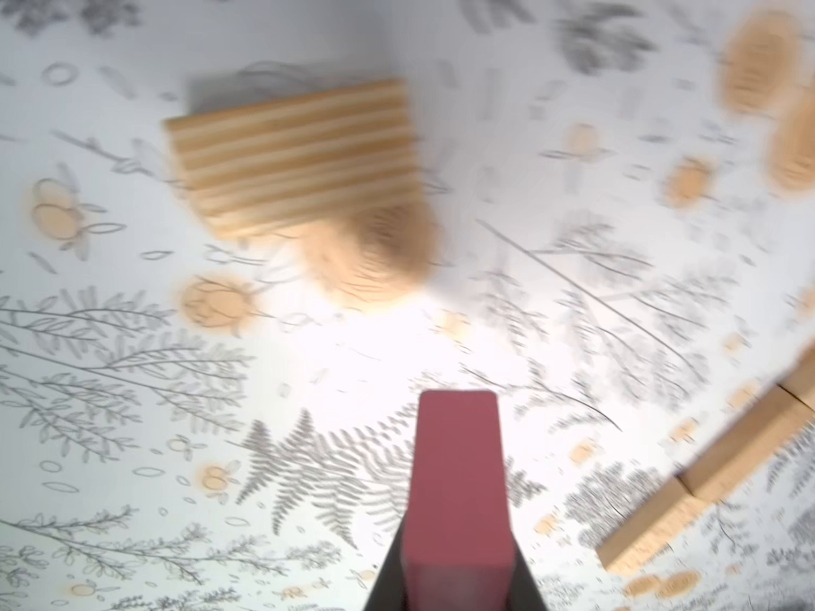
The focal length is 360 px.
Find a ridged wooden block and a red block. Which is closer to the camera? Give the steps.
Ridged wooden block: at (280, 163), depth ≈ 9.5 cm
Red block: at (458, 540), depth ≈ 6.1 cm
Compare the depths: 6.1 < 9.5
Answer: red block
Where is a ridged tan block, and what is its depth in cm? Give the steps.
Location: (672, 509)
Edge pixels: (606, 570), (689, 493)
Size in the image = √((689 - 606)² + (570 - 493)²) = 113 px
Real size ≈ 7.3 cm
Depth = focal length × real size / size in the image = 360 × 7.3 / 113 = 23.3 cm
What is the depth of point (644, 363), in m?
0.174
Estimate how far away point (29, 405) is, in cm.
12.7
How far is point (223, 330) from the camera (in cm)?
12.8
